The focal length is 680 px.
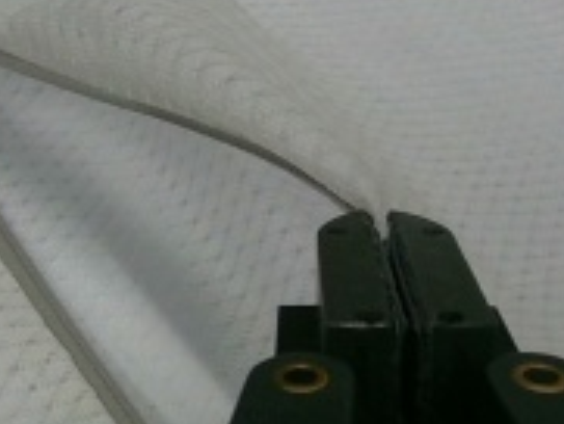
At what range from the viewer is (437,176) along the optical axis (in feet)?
0.660

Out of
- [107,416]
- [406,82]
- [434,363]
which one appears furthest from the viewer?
[406,82]

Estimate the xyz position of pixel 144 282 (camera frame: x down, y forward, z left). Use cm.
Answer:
(1.8, 17.8, 3.5)

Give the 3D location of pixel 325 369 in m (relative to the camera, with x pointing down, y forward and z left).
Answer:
(0.017, 0.072, -0.005)

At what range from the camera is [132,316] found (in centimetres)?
17.3

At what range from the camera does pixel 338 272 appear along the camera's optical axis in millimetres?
89

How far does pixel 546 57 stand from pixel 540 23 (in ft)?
0.058

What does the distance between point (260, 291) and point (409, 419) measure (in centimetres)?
9.6

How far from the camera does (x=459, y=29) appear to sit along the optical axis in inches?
9.34

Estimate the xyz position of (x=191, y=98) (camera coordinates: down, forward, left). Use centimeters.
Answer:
(-3.0, 18.1, 2.3)

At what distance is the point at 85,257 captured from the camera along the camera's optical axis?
18.3 cm

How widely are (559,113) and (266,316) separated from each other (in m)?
0.120

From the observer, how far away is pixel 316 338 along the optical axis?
87 millimetres

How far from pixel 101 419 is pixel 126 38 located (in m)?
0.103

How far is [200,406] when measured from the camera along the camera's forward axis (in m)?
0.160

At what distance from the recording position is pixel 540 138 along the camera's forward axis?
0.690 ft

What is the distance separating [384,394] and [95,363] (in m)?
0.105

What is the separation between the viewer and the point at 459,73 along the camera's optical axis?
0.225 m

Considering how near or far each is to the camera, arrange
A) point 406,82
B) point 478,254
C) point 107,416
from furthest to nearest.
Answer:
point 406,82, point 478,254, point 107,416

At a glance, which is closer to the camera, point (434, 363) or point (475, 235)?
point (434, 363)

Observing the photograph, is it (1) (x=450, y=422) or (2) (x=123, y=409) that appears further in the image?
(2) (x=123, y=409)

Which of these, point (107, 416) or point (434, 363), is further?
point (107, 416)

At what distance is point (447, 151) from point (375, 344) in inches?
5.44
